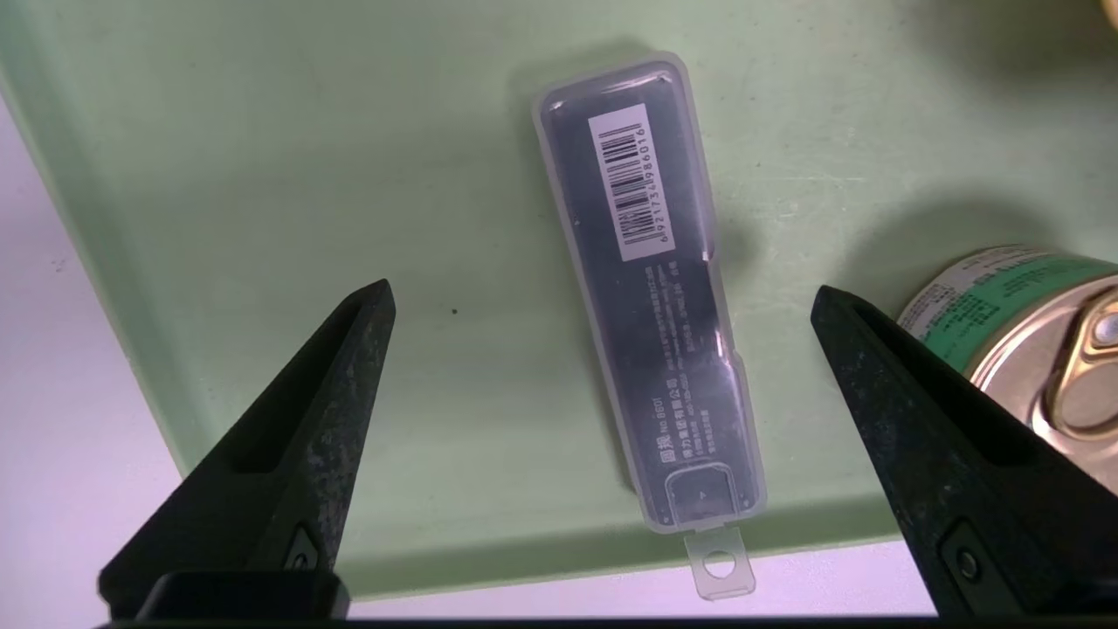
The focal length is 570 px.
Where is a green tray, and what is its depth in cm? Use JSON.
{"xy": [285, 149], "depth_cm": 14.4}
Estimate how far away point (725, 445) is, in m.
0.15
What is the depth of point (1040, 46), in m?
0.13
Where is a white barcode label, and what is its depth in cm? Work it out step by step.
Position in the image: (618, 127)
Edge pixels: (616, 111), (650, 254)
Span in pixels = √((650 − 616)² + (254 − 111)²) = 147 px
Real span ≈ 3.4 cm
Distance = focal length × real span / span in pixels = 570 × 3.4 / 147 = 13.2 cm
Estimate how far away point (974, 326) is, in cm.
12.6
